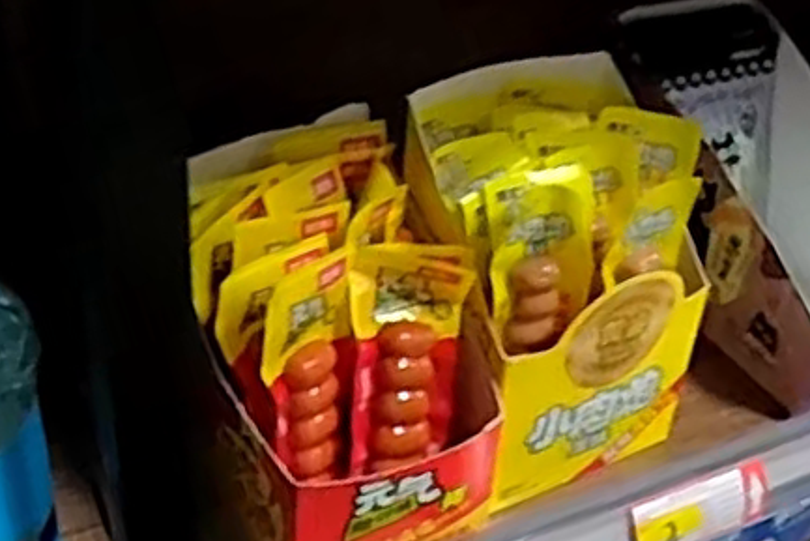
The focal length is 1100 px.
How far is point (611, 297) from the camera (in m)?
0.523
